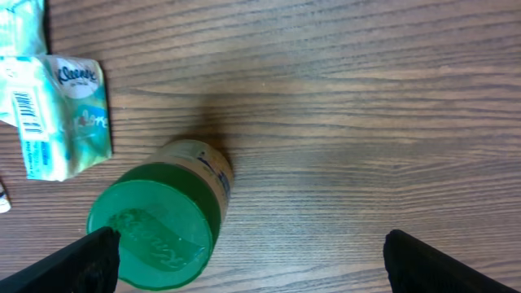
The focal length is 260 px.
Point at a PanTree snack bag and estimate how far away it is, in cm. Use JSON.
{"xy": [51, 85], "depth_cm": 15.1}
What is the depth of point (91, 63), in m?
0.182
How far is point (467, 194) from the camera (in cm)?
21.0
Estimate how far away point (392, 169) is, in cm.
20.7
